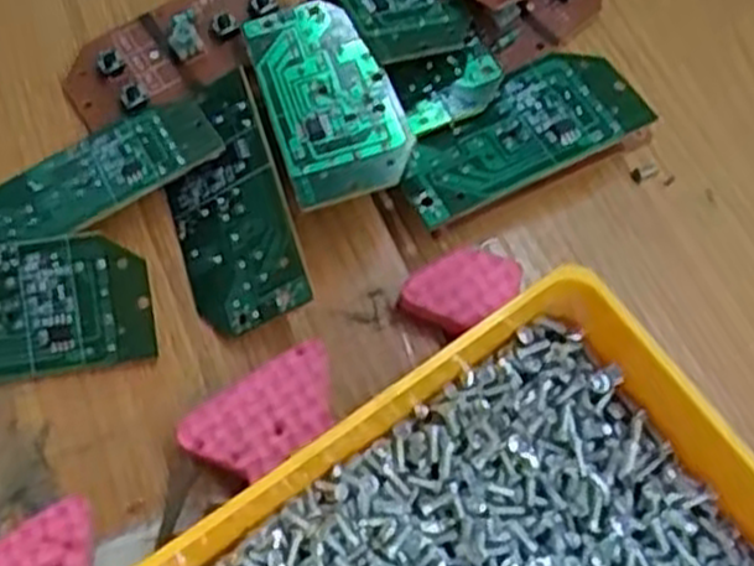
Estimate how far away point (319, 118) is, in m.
0.221
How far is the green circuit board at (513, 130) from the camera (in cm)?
22.2
